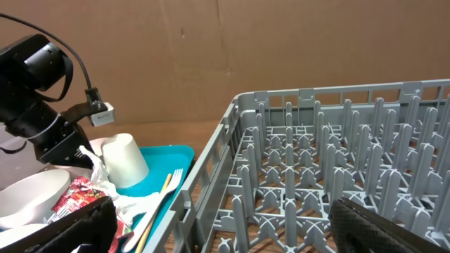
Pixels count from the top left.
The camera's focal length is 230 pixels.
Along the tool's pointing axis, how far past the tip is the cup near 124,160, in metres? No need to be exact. About 0.27 m, forward only.
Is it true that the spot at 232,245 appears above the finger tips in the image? No.
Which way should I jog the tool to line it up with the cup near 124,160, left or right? Looks like left.
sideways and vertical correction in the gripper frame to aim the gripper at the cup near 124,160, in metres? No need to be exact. Shift 0.18 m to the left and 0.15 m down.
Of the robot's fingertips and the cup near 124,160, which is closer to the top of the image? The cup near 124,160 is closer to the top edge than the robot's fingertips.
